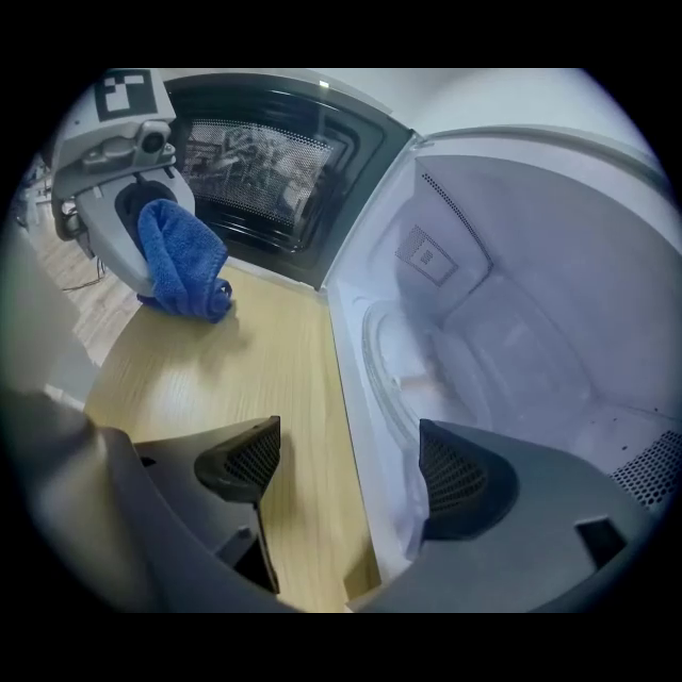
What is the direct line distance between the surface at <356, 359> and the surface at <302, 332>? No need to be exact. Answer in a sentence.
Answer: Between the surface at <356, 359> and the surface at <302, 332>, the distance is 3 inches.
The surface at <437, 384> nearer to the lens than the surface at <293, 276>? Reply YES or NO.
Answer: YES.
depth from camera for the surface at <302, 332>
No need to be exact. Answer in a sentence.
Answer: The z-distance from the camera to the surface at <302, 332> is 8 inches.
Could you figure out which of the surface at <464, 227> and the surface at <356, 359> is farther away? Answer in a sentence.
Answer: Of the surface at <464, 227> and the surface at <356, 359>, the one sitting further away is the surface at <464, 227>.
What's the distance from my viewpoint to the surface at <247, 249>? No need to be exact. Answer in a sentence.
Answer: The camera sees the surface at <247, 249> at a depth of 7 inches.
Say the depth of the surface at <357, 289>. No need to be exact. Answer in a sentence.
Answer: The surface at <357, 289> appears at a camera distance of 9 inches.
